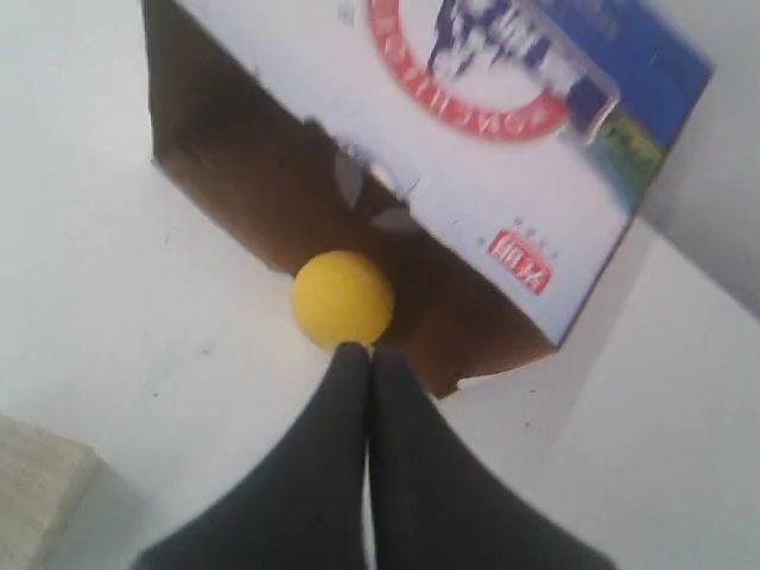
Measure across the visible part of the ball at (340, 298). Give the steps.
True size ≈ 5.7 cm
Opposite edges: (292, 303), (392, 294)
Size in pixels = √((392 − 292)² + (303 − 294)²) = 100 px
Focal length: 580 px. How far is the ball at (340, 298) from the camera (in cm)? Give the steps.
Depth = focal length × true size ÷ size in pixels = 580 × 5.7 ÷ 100 = 33.1 cm
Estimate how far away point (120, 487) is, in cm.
30.2
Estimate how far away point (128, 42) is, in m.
0.41
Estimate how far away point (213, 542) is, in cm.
6.3
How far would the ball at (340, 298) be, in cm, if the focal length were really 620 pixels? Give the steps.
Depth = focal length × true size ÷ size in pixels = 620 × 5.7 ÷ 100 = 35.3 cm
